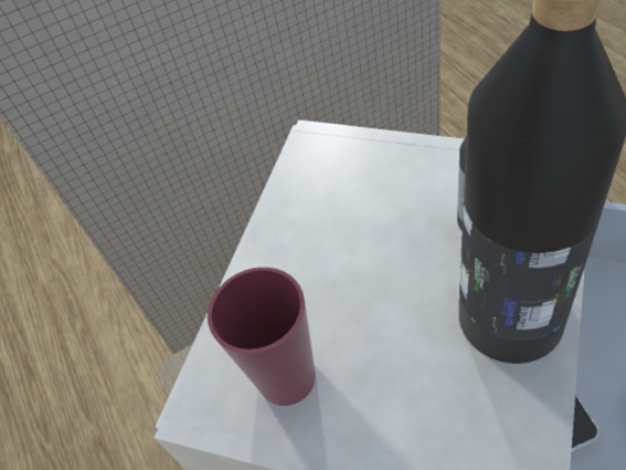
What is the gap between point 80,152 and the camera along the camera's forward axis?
3.547 ft

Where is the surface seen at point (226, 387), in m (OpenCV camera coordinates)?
(-0.071, 0.127, 0.536)

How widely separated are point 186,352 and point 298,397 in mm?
556

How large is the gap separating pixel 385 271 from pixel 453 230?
0.077m

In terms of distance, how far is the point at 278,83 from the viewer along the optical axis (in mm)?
1192

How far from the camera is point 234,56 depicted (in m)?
1.106

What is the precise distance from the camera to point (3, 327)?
7.037ft

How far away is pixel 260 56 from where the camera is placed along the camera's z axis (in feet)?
3.713

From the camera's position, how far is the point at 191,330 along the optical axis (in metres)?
1.564

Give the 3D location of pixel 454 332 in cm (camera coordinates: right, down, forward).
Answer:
(11.9, 8.2, 53.2)

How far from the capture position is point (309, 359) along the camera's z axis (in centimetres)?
48.6

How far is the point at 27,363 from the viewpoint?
6.719 ft

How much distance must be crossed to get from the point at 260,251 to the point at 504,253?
27.8 cm

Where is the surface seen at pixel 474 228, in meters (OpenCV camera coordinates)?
(0.104, -0.004, 0.407)

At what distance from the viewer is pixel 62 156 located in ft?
3.512

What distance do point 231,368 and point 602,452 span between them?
346mm
